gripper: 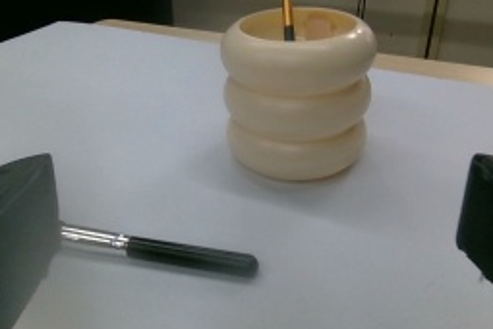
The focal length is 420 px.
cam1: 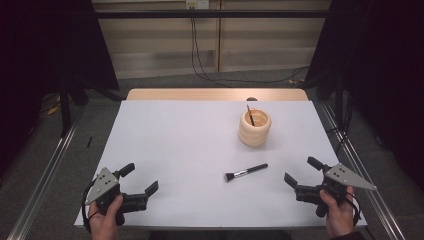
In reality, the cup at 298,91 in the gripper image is 10 cm wide.
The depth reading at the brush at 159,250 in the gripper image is 23 cm.
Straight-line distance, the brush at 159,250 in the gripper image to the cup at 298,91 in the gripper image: 12 cm.
